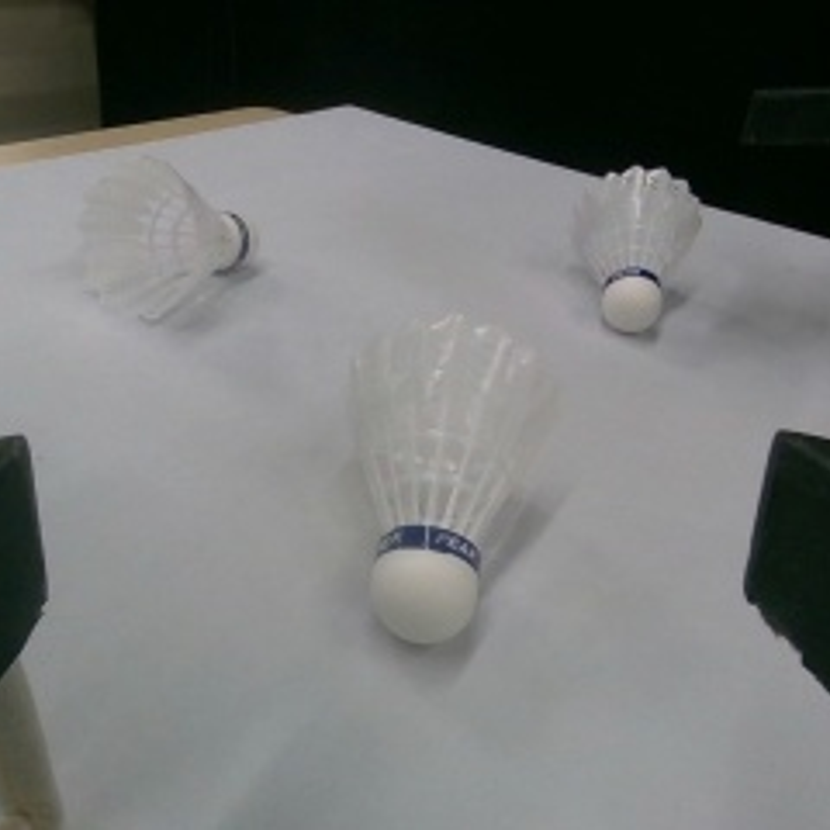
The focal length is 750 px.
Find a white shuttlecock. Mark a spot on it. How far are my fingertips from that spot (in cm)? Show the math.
Where the fingertips would meet: pixel (383, 464), depth ≈ 11.4 cm
White shuttlecock: pixel (454, 389), depth ≈ 20.2 cm
Forward = object depth - fingertip depth = 20.2 - 11.4 = 8.8 cm
Right of the fingertips ≈ 2.7 cm
Down from the fingertips ≈ -1.4 cm
Total distance = √(forward² + right² + down²) = √(8.8² + 2.7² + (-1.4)²) = 9.3 cm
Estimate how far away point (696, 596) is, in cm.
21.3
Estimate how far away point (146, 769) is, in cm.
15.3
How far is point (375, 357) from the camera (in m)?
0.214
